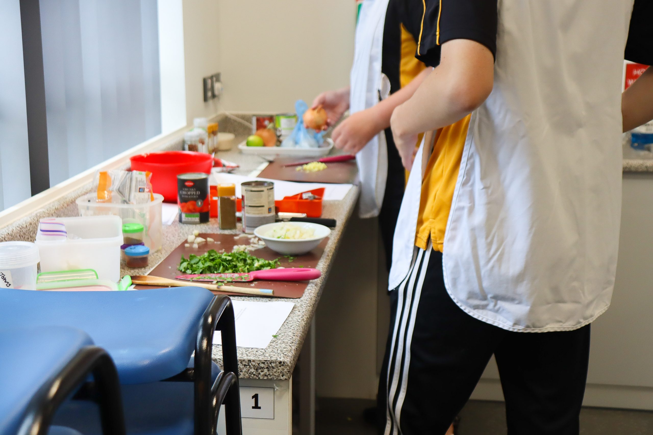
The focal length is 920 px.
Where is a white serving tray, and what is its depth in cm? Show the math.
Pixel: (287, 150)
Opposite edges: (240, 150), (332, 148)
Size in pixels = √((332 - 240)² + (150 - 148)²) = 92 px
Actual size ≈ 31.7 cm
Distance = focal length · actual size / size in pixels = 920 · 31.7 / 92 = 317.0 cm
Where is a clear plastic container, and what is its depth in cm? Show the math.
Pixel: (85, 247)
Opposite edges: (39, 253), (122, 242)
Size in pixels = √((122 - 39)² + (253 - 242)²) = 84 px
Actual size ≈ 16.2 cm
Distance = focal length · actual size / size in pixels = 920 · 16.2 / 84 = 177.4 cm
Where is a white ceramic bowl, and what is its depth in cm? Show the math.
Pixel: (292, 243)
Opposite edges: (256, 236), (330, 232)
Size in pixels = √((330 - 256)² + (236 - 232)²) = 74 px
Actual size ≈ 16.0 cm
Distance = focal length · actual size / size in pixels = 920 · 16.0 / 74 = 198.9 cm
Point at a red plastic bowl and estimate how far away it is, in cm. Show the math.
Pixel: (171, 168)
Opposite edges: (132, 170), (212, 163)
Size in pixels = √((212 - 132)² + (170 - 163)²) = 80 px
Actual size ≈ 21.5 cm
Distance = focal length · actual size / size in pixels = 920 · 21.5 / 80 = 247.2 cm
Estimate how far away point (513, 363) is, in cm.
187.9
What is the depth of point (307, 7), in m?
3.55
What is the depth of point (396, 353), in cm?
190.3
